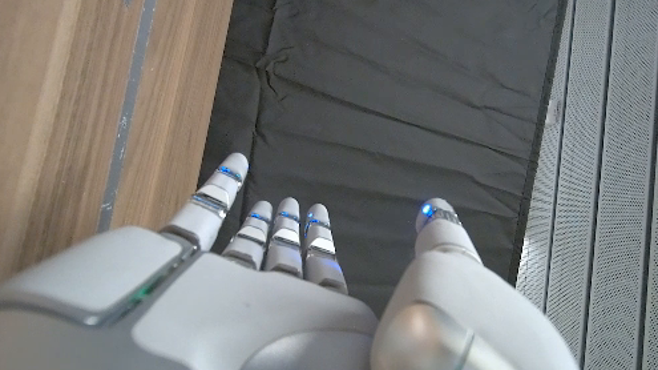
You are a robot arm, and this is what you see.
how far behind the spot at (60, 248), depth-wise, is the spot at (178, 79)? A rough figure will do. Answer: approximately 15 centimetres
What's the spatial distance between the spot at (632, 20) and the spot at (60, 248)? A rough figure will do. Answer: approximately 196 centimetres
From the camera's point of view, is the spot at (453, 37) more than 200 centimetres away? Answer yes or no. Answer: no
